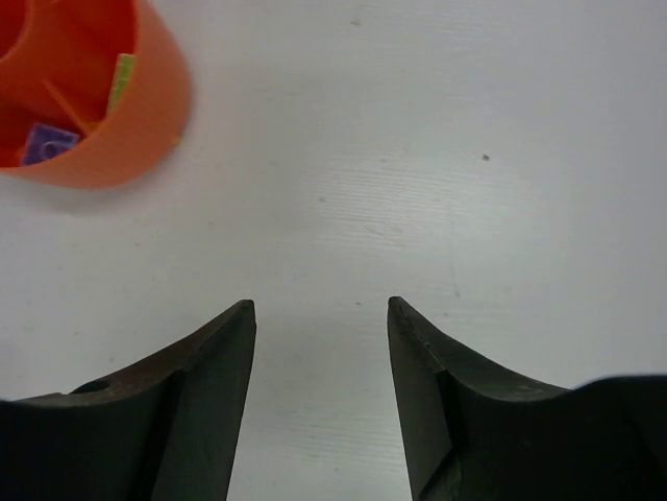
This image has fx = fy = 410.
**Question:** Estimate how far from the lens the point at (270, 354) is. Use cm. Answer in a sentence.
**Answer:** The camera is separated from the point at (270, 354) by 31.2 cm.

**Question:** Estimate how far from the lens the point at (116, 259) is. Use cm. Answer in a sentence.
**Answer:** The camera is separated from the point at (116, 259) by 31.7 cm.

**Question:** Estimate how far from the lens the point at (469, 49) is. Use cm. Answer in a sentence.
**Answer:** The camera is separated from the point at (469, 49) by 31.3 cm.

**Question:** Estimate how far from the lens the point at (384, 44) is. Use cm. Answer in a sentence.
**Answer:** The camera is separated from the point at (384, 44) by 31.5 cm.

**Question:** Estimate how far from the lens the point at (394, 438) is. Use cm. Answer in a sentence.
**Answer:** The camera is separated from the point at (394, 438) by 30.7 cm.

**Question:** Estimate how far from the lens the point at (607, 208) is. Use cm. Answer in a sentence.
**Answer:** The camera is separated from the point at (607, 208) by 30.7 cm.

